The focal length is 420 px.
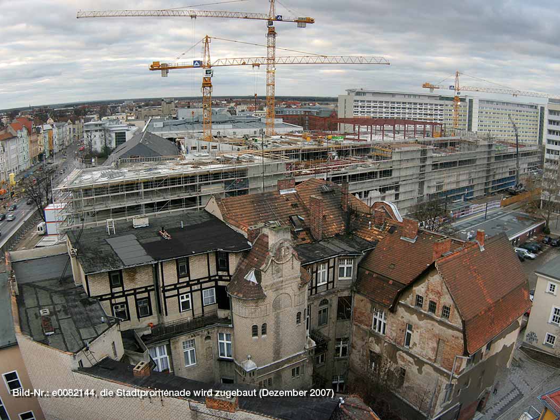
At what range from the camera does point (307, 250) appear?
29.8 meters

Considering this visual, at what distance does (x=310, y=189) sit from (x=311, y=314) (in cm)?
1082

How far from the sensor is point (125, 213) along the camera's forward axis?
53381mm

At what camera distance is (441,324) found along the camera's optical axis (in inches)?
971

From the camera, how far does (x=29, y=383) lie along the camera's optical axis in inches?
874

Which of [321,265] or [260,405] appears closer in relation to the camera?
[260,405]

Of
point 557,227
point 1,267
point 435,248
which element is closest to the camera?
point 435,248

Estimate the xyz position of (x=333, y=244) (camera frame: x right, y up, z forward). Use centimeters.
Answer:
(397, -258, 3101)

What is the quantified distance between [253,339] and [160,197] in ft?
113

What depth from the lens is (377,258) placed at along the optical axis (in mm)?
29918

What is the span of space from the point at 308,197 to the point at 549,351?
84.6 ft

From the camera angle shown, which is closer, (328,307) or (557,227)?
(328,307)

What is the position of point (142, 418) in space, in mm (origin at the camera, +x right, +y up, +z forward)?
(-6000, -9074, 18278)

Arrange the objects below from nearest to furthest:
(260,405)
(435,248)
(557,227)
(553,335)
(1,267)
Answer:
(260,405) < (435,248) < (553,335) < (1,267) < (557,227)

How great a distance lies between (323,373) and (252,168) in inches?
1454

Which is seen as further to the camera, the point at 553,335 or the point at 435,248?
the point at 553,335

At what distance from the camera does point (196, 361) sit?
26521mm

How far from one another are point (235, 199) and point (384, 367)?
1594cm

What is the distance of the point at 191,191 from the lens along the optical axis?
57.7 metres

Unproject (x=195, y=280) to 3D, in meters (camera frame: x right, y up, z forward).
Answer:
(-5.29, -4.42, 26.29)

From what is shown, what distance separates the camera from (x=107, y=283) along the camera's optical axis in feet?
78.6

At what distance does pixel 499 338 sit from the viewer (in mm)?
27501

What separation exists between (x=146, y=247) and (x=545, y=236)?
6916cm
